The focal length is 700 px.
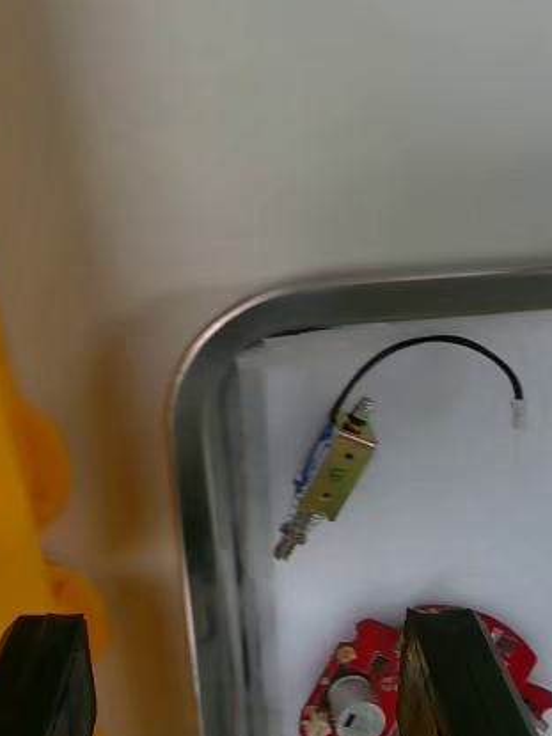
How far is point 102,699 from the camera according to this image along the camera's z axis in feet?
0.85

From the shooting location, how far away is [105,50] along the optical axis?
0.18 m

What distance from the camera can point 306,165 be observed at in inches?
7.82

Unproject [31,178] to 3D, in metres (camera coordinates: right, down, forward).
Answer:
(-0.069, -0.054, 0.191)

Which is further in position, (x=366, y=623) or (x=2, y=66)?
(x=366, y=623)

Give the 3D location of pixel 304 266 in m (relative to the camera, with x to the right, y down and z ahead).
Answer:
(0.008, -0.031, 0.209)

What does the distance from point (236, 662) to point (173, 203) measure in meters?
0.16

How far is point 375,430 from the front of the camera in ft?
0.76

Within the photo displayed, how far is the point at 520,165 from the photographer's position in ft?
0.68

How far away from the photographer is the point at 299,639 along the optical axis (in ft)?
0.84

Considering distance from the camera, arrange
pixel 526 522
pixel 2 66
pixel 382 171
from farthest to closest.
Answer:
pixel 526 522
pixel 382 171
pixel 2 66

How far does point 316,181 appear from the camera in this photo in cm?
20.1

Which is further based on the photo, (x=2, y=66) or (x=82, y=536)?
(x=82, y=536)

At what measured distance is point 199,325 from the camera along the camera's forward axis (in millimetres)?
213

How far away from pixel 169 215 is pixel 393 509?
4.84 inches

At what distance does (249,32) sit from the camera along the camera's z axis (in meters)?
0.18

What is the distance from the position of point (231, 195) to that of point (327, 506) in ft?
0.32

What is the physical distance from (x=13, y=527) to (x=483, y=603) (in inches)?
6.91

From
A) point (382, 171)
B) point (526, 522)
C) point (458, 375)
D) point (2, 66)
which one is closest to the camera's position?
point (2, 66)

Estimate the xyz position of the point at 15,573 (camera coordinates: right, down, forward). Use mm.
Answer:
(-59, 47, 161)

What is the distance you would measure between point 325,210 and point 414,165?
0.095 ft

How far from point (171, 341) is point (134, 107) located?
7.0 cm

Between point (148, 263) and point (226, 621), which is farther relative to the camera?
point (226, 621)
